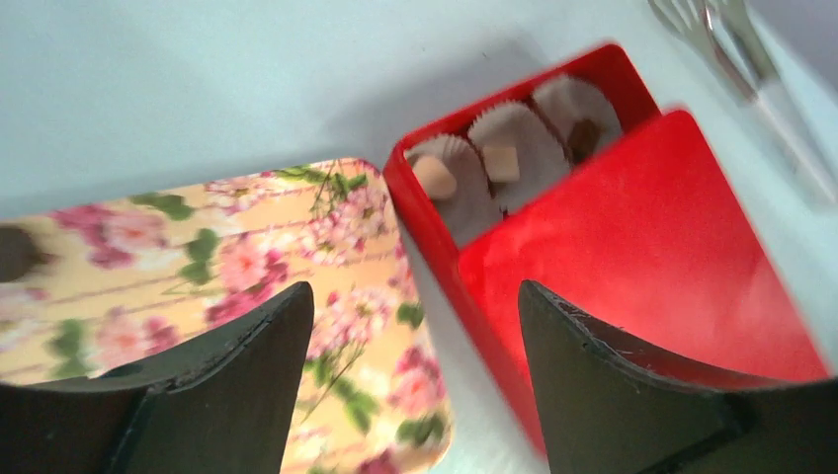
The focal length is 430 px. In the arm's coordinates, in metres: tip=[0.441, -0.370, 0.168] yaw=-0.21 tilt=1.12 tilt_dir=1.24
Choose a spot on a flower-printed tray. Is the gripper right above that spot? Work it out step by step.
Flower-printed tray: at (170, 259)
Spot straight below the gripper: (368, 311)
Offset right in the picture ≈ -0.125 m
Offset up in the picture ≈ 0.032 m
Picture right, in the arm's axes = (cos(yaw), sin(yaw)) = (cos(-0.21), sin(-0.21)) = (0.978, -0.208)
Picture up, in the arm's axes = (-sin(yaw), cos(yaw)) = (0.208, 0.978)
Move = offset right × picture right + offset up × picture up = -0.125 × (0.978, -0.208) + 0.032 × (0.208, 0.978) = (-0.116, 0.057) m
Goal = tip + move = (0.441, -0.370) + (-0.116, 0.057) = (0.325, -0.313) m
Distance to move = √((-0.116)² + 0.057²) = 0.129 m
Lined up (within 0.02 m)? 0.129 ≥ 0.02, so no
